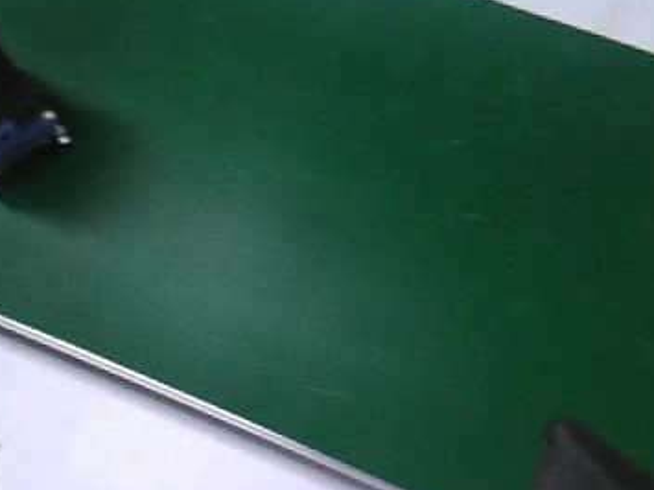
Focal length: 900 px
Prompt: Next, the distance between point (x=634, y=223) and point (x=430, y=312). (Unit: inches)
Response: ~2.6 in

Prompt: What depth does the camera see point (x=430, y=312) at in inches?
Response: Somewhere near 10.2 in.

Prompt: Say how far point (x=516, y=113) is from point (x=122, y=312). (Unit: inches)
Response: 5.2 in

